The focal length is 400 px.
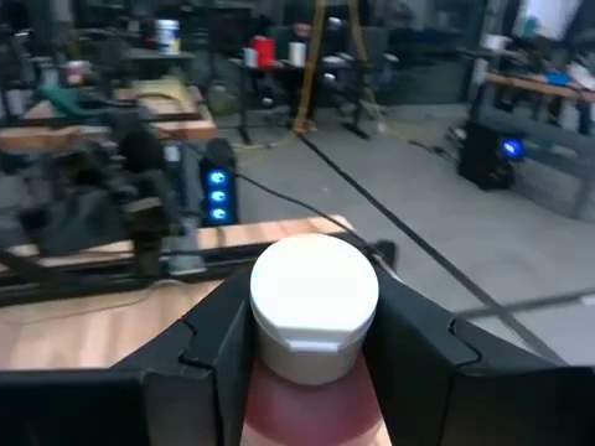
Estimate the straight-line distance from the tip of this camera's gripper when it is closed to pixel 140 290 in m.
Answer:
0.59

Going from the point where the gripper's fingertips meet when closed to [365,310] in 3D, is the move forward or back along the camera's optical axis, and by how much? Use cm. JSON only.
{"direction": "back", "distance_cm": 2.3}

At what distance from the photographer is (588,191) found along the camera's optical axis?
9.846 ft

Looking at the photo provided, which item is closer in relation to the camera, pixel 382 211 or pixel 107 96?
pixel 107 96

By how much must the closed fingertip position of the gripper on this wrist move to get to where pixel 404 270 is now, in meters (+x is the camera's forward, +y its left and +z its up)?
(2.207, -0.597, -0.251)

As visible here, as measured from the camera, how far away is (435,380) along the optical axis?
67 millimetres

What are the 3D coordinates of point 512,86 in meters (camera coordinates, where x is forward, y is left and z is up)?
(3.482, -1.810, 1.156)

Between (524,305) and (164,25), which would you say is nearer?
(524,305)

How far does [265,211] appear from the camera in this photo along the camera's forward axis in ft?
9.42

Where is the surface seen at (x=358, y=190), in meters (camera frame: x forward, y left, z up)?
(3.363, -0.499, 0.270)

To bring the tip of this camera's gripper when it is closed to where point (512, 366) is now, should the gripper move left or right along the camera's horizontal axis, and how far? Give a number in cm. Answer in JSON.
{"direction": "right", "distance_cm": 2.7}

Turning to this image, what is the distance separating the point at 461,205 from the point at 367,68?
2.52 meters

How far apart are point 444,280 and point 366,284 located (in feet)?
7.59

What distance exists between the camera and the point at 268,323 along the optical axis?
0.273 ft

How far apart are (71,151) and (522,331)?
6.695 feet

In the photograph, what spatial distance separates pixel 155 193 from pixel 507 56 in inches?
171.01

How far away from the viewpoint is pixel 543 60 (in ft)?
11.63

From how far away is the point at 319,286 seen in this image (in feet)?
0.29

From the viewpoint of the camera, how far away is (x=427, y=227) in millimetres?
2809

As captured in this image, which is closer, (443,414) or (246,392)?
(443,414)

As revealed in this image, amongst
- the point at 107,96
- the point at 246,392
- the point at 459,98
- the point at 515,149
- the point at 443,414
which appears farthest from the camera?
the point at 459,98

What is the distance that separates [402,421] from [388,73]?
18.192ft

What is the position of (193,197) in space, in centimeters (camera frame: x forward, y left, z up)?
(181.7, 47.2, 11.5)

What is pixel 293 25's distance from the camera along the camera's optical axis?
425.7 cm

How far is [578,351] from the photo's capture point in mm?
1808

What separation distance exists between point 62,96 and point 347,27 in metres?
3.77

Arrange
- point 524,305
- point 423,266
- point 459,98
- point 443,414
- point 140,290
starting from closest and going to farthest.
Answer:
1. point 443,414
2. point 140,290
3. point 524,305
4. point 423,266
5. point 459,98
